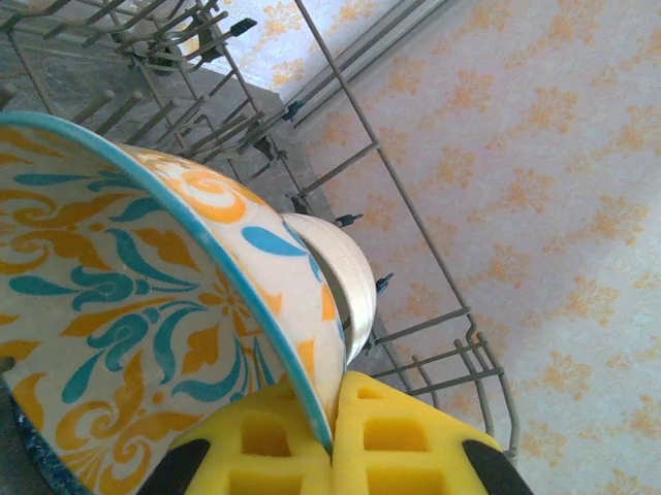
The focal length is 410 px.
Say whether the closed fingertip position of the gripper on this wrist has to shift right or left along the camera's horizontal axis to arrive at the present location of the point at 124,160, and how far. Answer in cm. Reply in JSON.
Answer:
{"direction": "left", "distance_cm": 3.2}

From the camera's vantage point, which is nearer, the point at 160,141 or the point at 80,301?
the point at 80,301

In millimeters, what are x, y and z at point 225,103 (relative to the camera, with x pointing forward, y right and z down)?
(471, -128, -165)

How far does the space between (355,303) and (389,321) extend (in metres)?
0.369

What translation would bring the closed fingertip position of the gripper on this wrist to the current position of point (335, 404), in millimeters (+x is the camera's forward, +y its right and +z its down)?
(-18, 0, -5)

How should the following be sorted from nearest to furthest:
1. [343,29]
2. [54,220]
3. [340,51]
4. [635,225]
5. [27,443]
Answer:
[54,220] → [27,443] → [635,225] → [343,29] → [340,51]

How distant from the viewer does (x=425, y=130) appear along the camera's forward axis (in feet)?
1.759

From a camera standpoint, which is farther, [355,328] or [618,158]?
[618,158]

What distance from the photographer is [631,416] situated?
442mm

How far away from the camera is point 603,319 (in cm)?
44.7

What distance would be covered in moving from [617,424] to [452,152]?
36.8 centimetres

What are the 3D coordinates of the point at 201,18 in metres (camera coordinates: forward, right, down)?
(0.367, -0.122, -0.207)

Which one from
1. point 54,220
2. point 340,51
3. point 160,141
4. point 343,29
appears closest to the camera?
point 54,220

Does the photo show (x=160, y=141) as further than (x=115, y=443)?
Yes

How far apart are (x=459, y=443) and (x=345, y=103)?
0.584m

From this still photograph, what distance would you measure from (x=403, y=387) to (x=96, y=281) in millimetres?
429

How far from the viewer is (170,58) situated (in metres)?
0.369

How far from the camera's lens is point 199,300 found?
13.7cm

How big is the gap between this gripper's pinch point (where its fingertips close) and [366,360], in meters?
0.377

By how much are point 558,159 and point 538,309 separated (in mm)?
178

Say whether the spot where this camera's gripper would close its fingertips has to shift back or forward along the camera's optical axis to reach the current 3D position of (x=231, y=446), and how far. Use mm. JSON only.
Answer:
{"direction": "back", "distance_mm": 31}

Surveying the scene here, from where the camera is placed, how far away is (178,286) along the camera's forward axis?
0.135 m

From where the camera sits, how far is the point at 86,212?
0.381 ft

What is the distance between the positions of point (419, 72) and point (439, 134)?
0.288 ft

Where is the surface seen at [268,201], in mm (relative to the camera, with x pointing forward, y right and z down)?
(448, -74, -47)

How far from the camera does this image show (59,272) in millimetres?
127

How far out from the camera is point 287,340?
6.2cm
